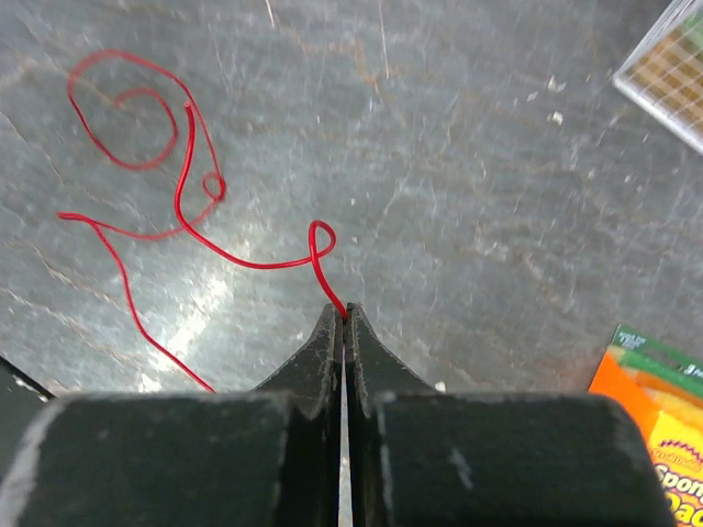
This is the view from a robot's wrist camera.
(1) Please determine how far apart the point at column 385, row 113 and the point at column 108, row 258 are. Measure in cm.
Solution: Around 21.2 cm, point to point.
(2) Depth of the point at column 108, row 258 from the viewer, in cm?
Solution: I'd estimate 28.6 cm.
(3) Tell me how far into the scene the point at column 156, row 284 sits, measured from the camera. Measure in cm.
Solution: The point at column 156, row 284 sits about 28.4 cm away.
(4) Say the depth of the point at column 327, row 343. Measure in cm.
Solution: 10.8 cm.
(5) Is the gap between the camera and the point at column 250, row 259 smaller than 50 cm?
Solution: Yep.
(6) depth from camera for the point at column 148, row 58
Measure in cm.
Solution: About 29.8 cm from the camera.
